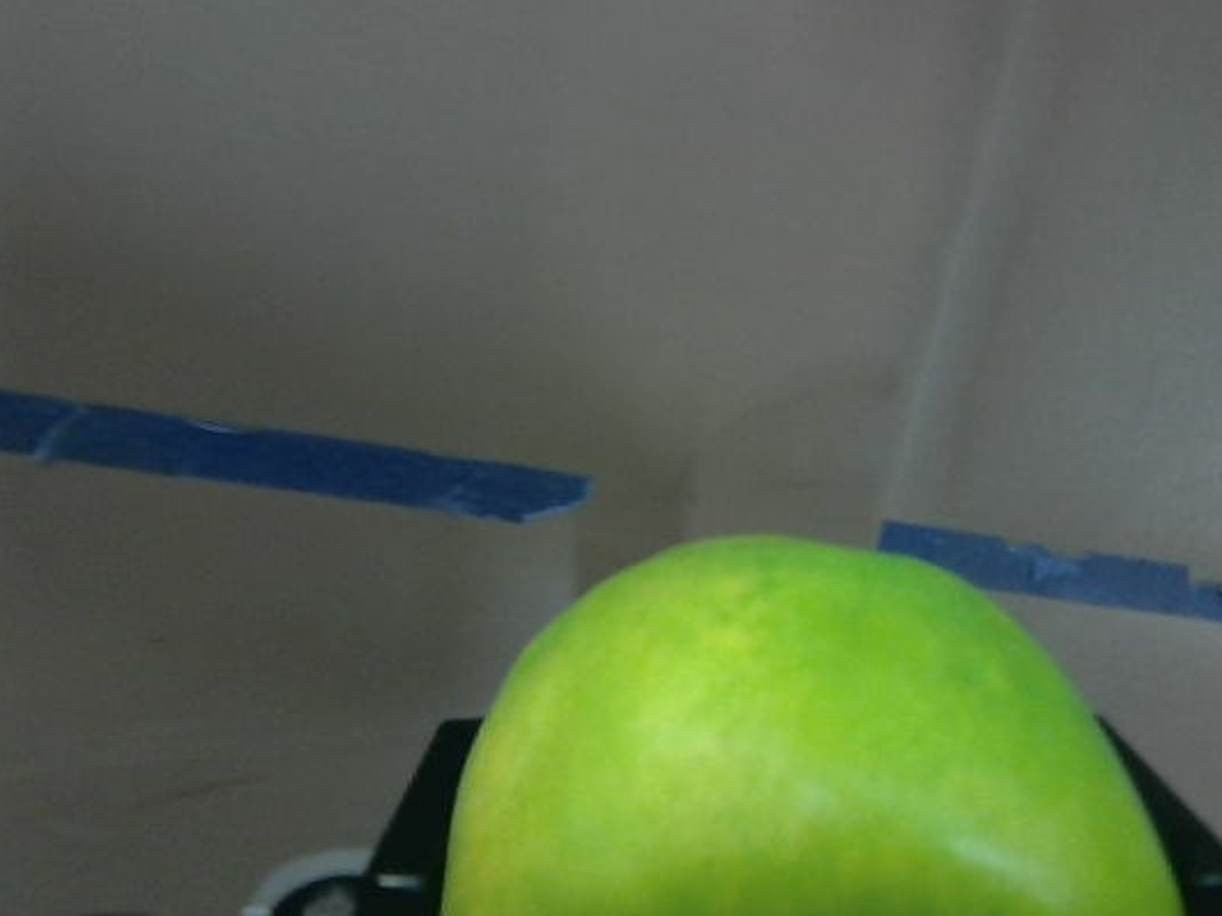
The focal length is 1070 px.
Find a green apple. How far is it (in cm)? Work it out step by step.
Pixel: (767, 726)
Endpoints: (484, 726), (1096, 726)
Size in the image = 1096 - 484 = 612 px
Actual size ≈ 8.0 cm
Distance = focal length × actual size / size in the image = 1070 × 8.0 / 612 = 14.0 cm
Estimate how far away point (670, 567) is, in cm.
16.1
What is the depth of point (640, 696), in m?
0.133
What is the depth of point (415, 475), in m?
0.172
